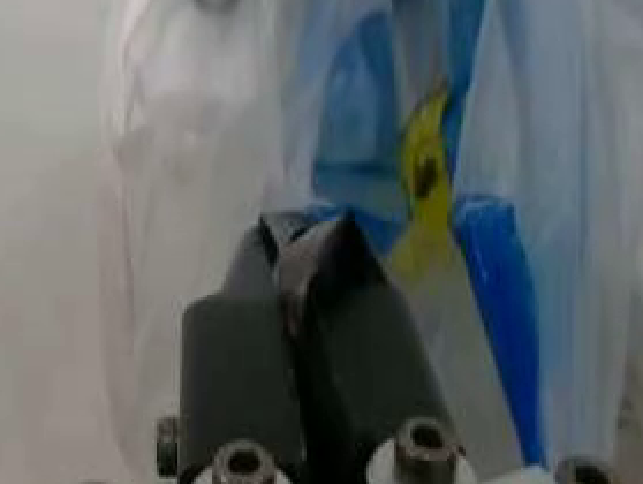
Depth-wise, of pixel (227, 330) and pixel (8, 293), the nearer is pixel (227, 330).
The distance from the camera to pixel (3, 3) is forty-six centimetres.
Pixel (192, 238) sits forty-one centimetres from the camera.
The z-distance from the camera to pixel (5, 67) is forty-seven centimetres.
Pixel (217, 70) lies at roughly thirty-nine centimetres from the camera.
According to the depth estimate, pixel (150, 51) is forty centimetres from the camera.
